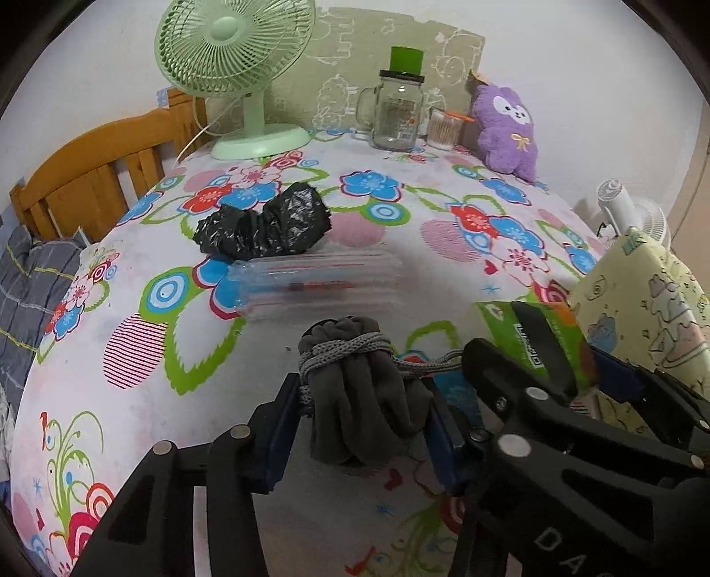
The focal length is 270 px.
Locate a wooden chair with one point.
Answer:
[89,177]

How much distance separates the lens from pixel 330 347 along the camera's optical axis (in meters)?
0.099

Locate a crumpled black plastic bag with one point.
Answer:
[266,224]

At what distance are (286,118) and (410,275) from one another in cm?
48.2

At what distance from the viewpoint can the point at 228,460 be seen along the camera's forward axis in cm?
5.9

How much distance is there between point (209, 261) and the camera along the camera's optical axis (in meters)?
0.191

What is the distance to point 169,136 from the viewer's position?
1.265 ft

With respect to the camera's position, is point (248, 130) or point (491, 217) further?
point (248, 130)

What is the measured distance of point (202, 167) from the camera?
0.326 metres

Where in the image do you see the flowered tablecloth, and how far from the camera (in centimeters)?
[177,345], 14.2 centimeters

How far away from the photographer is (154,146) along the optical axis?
40.5 cm

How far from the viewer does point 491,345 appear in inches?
3.75

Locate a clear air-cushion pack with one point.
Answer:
(310,284)

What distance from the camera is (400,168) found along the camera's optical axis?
341mm

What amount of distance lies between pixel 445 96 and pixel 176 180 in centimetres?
52.7

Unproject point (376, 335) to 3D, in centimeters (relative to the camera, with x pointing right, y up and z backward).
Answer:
(0.7, -1.0, -10.4)

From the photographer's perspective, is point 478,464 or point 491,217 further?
point 491,217

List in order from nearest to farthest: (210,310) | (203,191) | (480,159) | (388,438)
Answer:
(388,438)
(210,310)
(203,191)
(480,159)

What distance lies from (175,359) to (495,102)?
606mm

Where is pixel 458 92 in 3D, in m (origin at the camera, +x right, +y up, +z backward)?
(0.210, 0.456, -0.407)

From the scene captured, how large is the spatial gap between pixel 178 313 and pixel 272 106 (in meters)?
0.496
